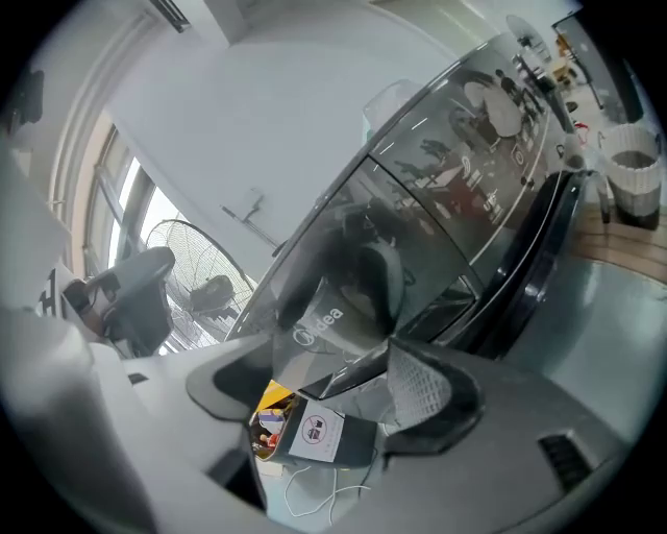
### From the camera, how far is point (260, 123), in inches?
25.3 inches

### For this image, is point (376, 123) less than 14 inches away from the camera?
Yes

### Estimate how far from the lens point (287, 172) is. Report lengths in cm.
72.3 centimetres

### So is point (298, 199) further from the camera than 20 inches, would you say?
Yes

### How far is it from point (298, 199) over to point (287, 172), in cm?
15.5 centimetres

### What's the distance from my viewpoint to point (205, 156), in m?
0.663 metres

